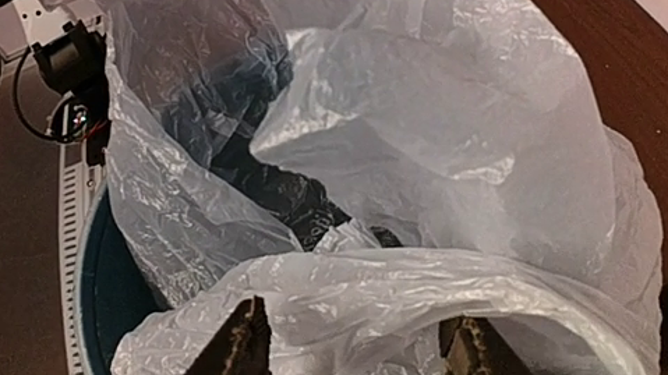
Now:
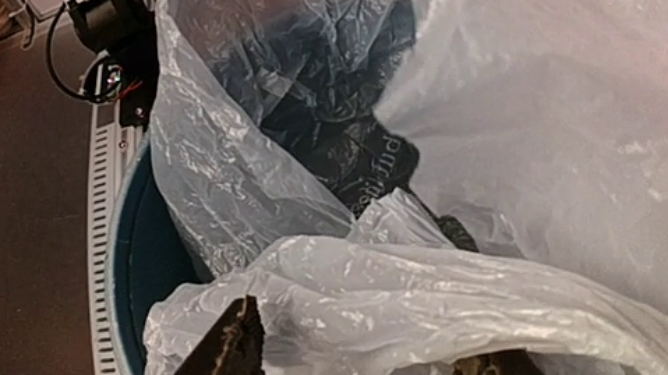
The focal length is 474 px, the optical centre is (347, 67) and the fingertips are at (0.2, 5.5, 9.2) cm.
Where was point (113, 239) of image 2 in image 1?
[80, 273]
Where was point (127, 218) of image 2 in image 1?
[91, 252]
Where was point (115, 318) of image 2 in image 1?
[85, 352]
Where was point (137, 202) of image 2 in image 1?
[100, 238]
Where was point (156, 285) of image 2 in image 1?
[120, 313]
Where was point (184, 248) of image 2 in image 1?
[144, 280]
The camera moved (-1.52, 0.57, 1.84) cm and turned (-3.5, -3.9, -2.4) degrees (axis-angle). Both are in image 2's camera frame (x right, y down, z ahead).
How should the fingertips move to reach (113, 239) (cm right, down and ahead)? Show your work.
In image 1: (80, 273)
Lens distortion: too large to triangulate
Estimated depth: about 17.4 cm
Right of the camera: about -9.8 cm
Down from the camera: about 7.2 cm
Offset = (right, down, depth) - fingertips = (-9.8, 7.2, 17.4) - (0.2, 5.5, 9.2) = (-10.0, 1.7, 8.2) cm
Between the fingers? no
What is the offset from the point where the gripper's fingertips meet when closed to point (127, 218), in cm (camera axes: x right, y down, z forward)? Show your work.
In image 1: (91, 252)
Lens distortion: too large to triangulate
Estimated depth: about 18.4 cm
Right of the camera: about -9.6 cm
Down from the camera: about 6.5 cm
Offset = (right, down, depth) - fingertips = (-9.6, 6.5, 18.4) - (0.2, 5.5, 9.2) = (-9.8, 1.0, 9.2) cm
Between the fingers? no
